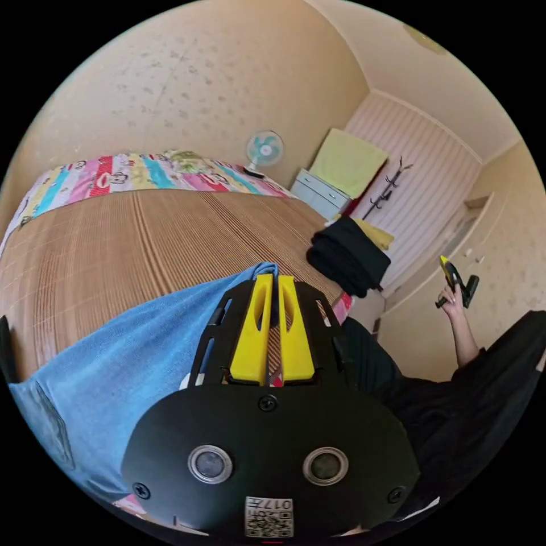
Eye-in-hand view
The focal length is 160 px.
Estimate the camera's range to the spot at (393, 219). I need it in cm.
181.9 cm

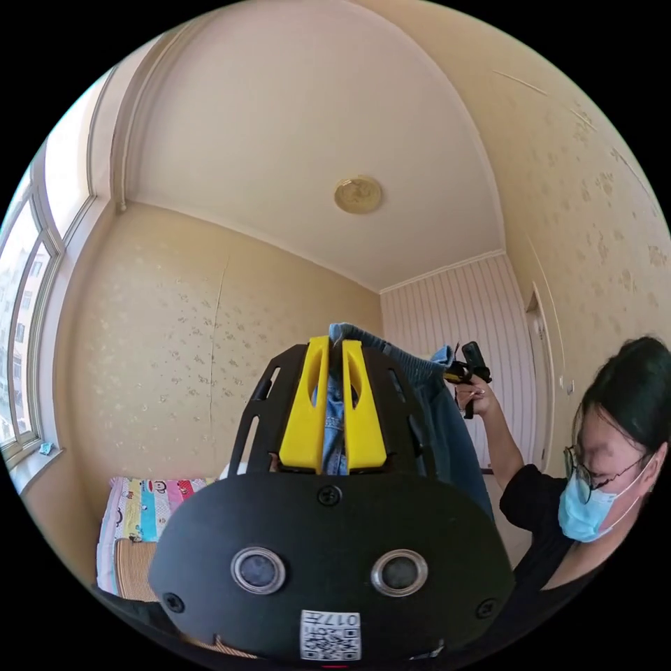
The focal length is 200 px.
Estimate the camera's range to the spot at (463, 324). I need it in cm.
218.4 cm

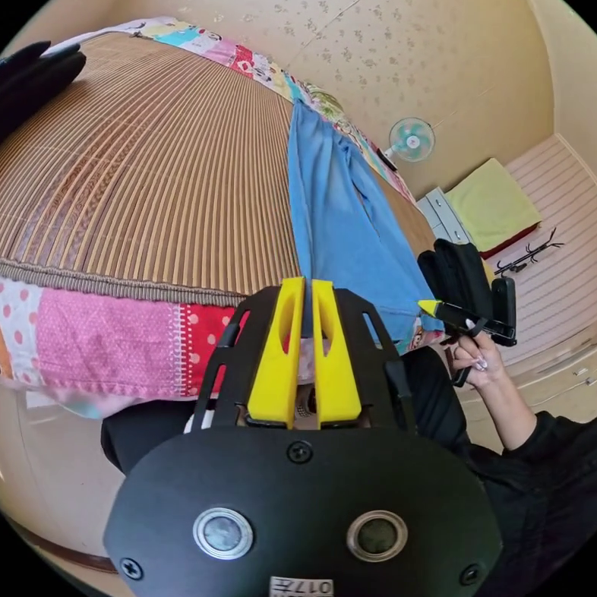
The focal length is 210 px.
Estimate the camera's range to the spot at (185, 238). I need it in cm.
18.4 cm

